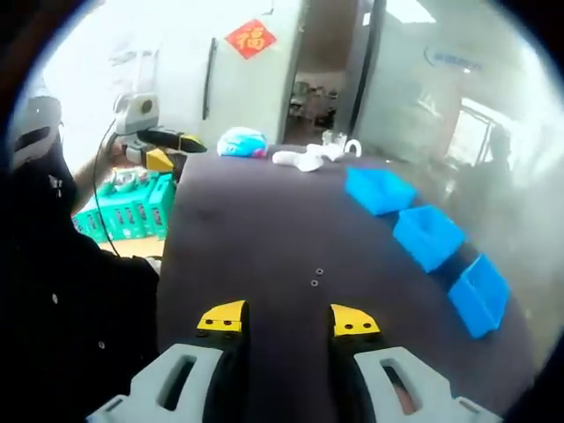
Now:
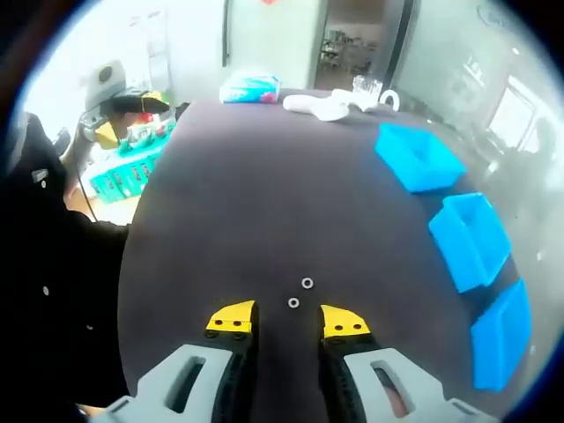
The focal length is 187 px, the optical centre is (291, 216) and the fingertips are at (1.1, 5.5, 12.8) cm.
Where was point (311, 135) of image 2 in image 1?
[297, 182]
